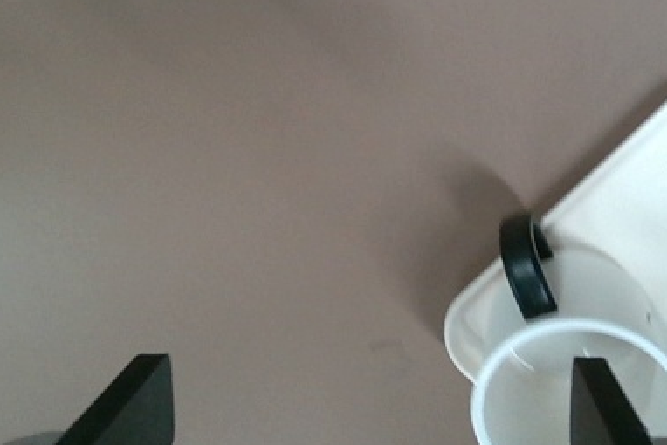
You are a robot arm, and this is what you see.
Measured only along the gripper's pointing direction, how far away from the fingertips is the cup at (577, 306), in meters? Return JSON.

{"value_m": 0.134}

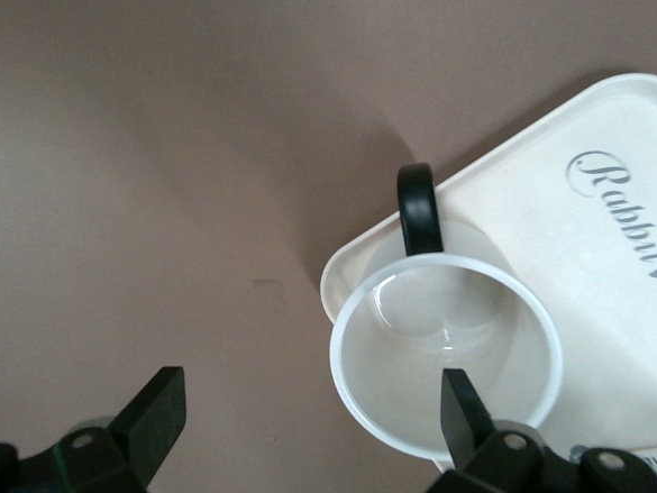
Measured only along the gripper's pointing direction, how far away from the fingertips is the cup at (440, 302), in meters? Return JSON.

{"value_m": 0.099}

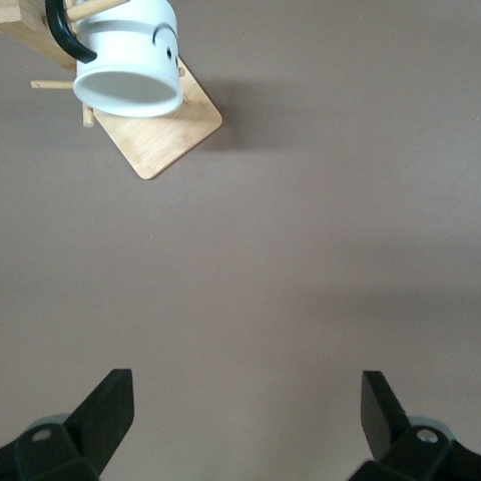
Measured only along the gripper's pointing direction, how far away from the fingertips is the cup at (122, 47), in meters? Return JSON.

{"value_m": 0.161}

